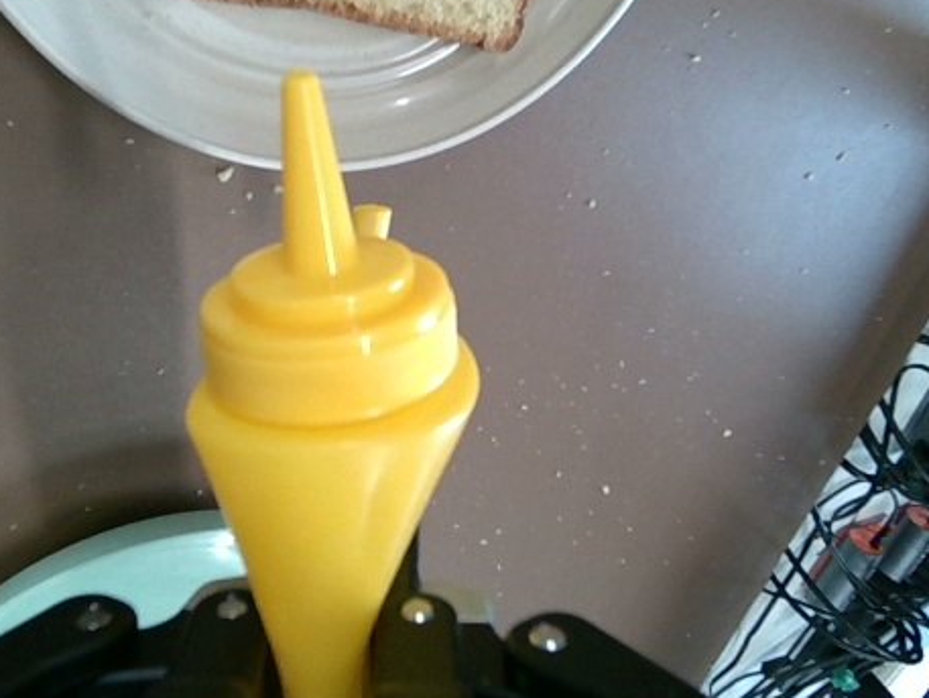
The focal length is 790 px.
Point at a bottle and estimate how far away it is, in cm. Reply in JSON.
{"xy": [332, 405], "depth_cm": 10.6}
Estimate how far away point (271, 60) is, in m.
0.222
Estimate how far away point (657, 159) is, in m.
0.320
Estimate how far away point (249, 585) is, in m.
0.123
